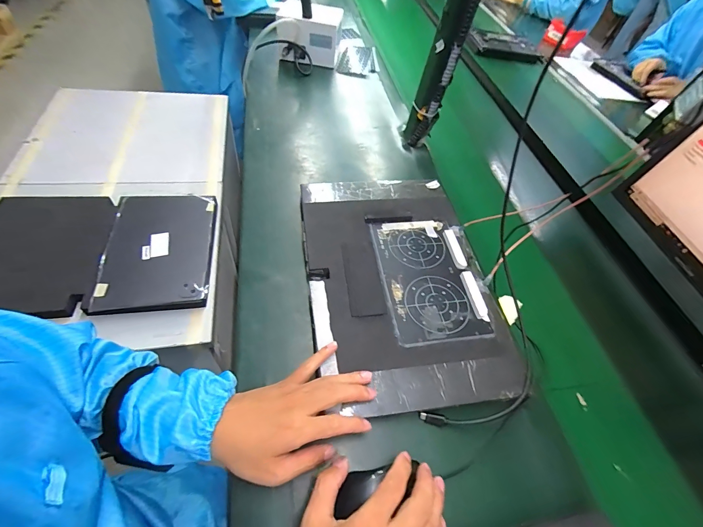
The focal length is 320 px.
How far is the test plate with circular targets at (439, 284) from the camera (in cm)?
47.0
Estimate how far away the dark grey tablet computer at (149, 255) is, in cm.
59.5
